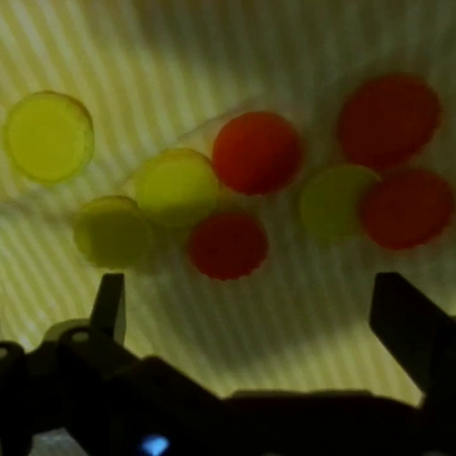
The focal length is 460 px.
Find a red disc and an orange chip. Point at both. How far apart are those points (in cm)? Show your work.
Red disc: pixel (256, 146), depth ~ 16.2 cm
Orange chip: pixel (388, 122), depth ~ 15.5 cm
Offset across the image ~ 4.3 cm
Depth offset = 16.2 - 15.5 = 0.7 cm
Total distance = sqrt(offset across the image**2 + depth offset**2) = sqrt(4.3**2 + 0.7**2) = 4.4 cm
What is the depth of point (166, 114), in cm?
15.9
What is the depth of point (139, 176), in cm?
17.2
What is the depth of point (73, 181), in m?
0.175
